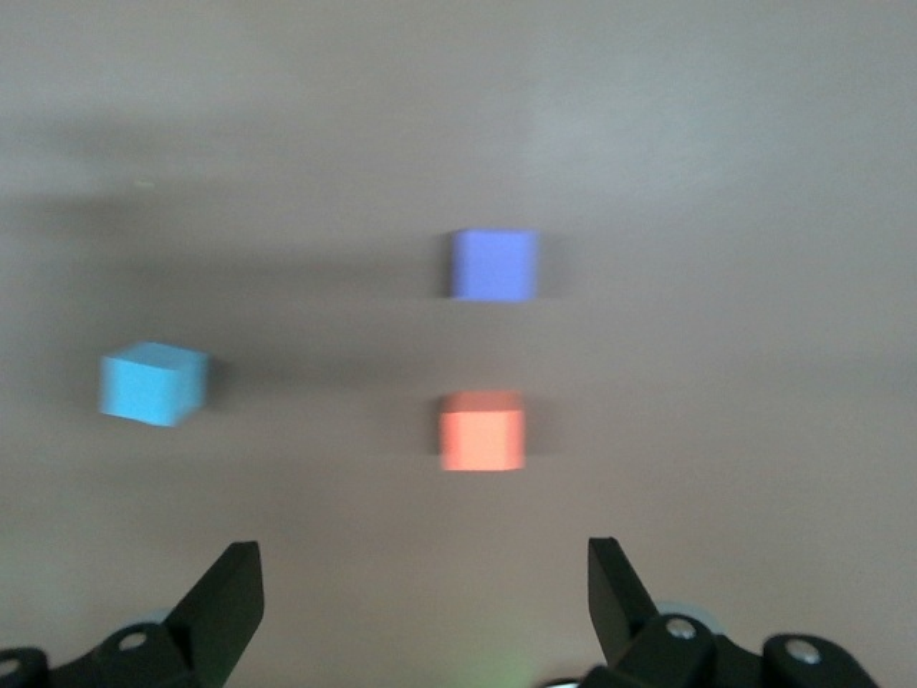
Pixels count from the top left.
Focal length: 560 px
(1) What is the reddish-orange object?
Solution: a small cube
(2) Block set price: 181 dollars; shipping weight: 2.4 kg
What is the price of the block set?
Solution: 181 dollars
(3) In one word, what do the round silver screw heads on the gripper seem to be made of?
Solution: metal
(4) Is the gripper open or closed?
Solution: The gripper is open.
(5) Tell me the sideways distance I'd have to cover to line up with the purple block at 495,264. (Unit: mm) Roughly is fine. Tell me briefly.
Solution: Approximately 43 mm right.
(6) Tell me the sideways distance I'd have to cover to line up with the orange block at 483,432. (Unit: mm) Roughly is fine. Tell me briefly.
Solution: From here, 34 mm right.
